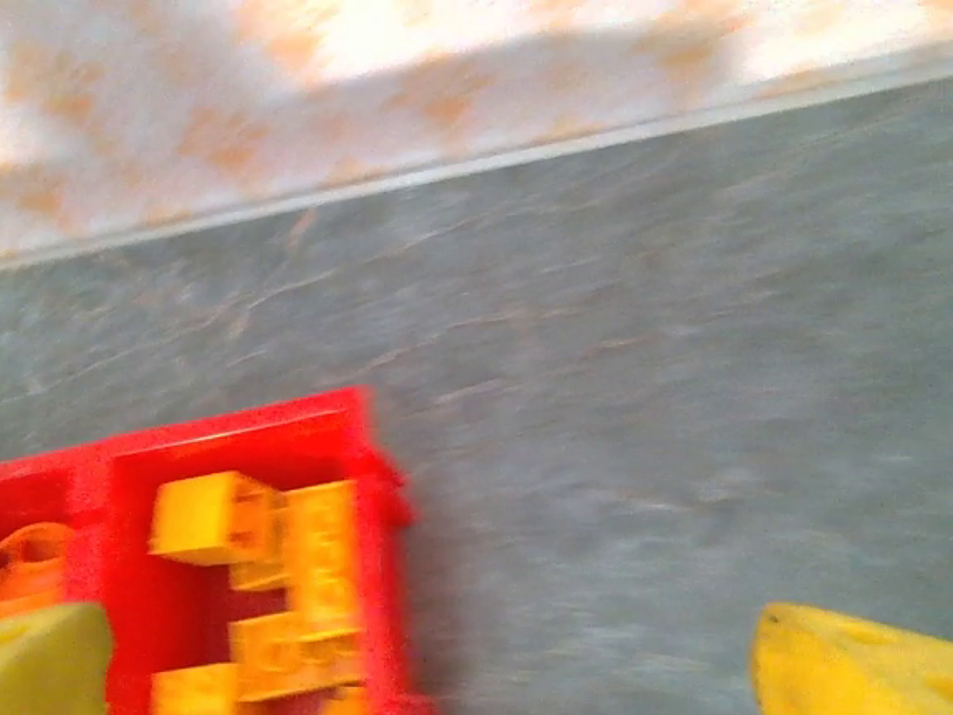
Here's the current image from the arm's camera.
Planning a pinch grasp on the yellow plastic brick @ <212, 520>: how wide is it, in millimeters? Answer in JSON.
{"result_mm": 51}
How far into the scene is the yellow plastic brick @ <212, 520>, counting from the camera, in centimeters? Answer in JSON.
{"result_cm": 26.8}
